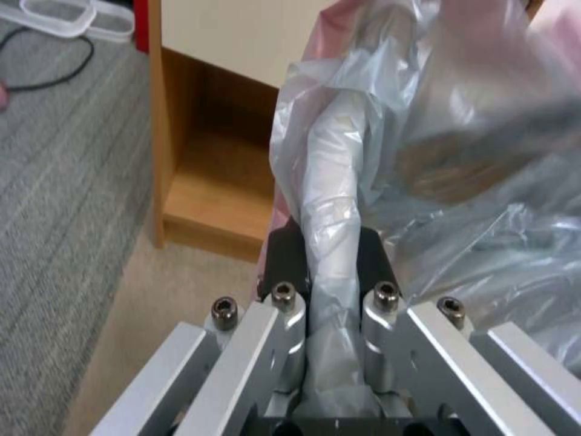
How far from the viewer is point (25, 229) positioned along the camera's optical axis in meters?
0.46

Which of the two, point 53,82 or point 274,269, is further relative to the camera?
point 53,82

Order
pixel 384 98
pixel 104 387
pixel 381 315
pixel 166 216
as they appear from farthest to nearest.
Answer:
pixel 166 216
pixel 104 387
pixel 384 98
pixel 381 315

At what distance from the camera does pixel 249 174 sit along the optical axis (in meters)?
0.57

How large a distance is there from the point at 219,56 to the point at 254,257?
10.99 inches

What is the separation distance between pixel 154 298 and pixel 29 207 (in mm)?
239

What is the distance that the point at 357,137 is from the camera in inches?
4.05

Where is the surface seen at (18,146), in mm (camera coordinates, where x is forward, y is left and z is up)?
(531, 494, 95)

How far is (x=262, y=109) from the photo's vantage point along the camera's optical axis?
2.265 ft

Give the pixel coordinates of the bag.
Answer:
(424, 152)

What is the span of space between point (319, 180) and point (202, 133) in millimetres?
537

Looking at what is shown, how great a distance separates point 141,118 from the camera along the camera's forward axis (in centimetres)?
67.2

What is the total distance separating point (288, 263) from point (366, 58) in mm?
65

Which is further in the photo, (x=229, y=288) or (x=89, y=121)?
(x=89, y=121)

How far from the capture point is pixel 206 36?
1.049 feet

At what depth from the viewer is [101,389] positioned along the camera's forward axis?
373mm

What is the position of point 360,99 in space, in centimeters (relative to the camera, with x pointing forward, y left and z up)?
(10.6, -2.5, 3.2)

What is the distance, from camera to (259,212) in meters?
0.53
